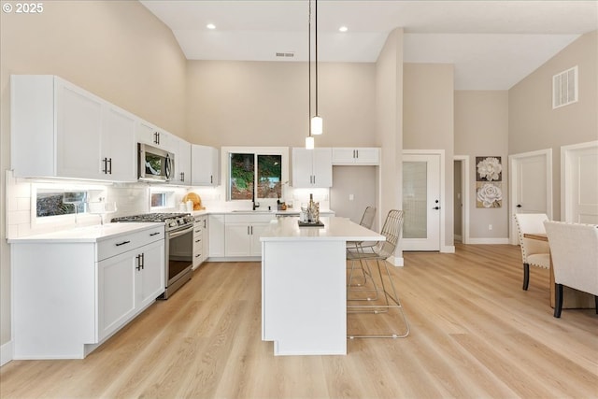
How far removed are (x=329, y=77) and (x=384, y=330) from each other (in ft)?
16.0

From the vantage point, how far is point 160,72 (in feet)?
14.4

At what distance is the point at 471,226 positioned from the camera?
6496 mm

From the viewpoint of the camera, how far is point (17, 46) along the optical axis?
2.09 metres

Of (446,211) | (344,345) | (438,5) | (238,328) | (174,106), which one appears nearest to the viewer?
(344,345)

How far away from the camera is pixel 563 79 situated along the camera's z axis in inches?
207

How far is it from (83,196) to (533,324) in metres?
4.55

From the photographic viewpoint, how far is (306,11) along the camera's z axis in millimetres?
4285

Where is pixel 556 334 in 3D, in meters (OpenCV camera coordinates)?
(2.23, 1.16, 2.35)

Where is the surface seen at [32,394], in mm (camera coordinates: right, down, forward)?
(-1626, 1190, 1655)

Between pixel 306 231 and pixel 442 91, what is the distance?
5017 millimetres

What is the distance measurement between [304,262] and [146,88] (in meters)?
3.67

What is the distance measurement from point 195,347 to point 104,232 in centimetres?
122

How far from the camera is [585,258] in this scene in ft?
7.80

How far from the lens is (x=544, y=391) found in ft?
5.49

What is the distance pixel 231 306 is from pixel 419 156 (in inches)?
184

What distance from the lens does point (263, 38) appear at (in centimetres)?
500

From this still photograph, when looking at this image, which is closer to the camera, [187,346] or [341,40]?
[187,346]

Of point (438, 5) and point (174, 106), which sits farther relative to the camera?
point (174, 106)

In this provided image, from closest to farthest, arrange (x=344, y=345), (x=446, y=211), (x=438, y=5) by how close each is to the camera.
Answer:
(x=344, y=345) < (x=438, y=5) < (x=446, y=211)

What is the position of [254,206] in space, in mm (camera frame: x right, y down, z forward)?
(-884, 130, 5410)

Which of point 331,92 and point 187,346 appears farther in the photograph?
point 331,92

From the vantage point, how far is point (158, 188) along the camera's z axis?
14.5ft
